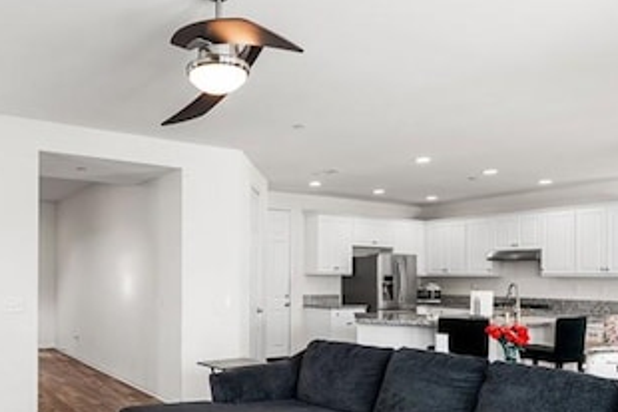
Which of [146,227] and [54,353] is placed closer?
[146,227]

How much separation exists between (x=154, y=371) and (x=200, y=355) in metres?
0.75

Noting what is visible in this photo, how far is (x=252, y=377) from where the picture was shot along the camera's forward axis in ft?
12.4

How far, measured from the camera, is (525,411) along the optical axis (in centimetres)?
276

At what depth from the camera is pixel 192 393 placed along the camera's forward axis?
5238 millimetres

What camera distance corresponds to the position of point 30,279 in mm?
4441

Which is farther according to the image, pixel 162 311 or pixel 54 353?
pixel 54 353

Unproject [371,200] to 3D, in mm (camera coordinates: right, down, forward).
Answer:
(984, -51, 10017)

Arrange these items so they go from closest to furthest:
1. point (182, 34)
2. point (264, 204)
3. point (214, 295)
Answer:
point (182, 34) < point (214, 295) < point (264, 204)

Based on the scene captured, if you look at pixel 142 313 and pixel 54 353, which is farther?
pixel 54 353

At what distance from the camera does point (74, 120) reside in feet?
15.3

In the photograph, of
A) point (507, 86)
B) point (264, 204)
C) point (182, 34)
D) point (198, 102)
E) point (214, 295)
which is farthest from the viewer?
point (264, 204)

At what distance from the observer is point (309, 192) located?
9014 mm

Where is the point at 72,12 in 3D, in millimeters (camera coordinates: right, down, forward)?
(-1245, -1009, 2828)

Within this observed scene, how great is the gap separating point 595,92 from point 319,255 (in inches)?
186

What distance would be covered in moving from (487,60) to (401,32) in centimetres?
77

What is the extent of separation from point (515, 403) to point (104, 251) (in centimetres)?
568

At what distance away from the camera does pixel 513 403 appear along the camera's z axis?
9.24 feet

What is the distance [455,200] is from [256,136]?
5.59 meters

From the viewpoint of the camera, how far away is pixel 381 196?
9.62 m

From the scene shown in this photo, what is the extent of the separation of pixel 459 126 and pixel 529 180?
3302mm

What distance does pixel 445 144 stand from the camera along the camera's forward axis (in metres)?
6.01

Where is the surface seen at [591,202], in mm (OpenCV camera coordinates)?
(3765, 26, 8672)
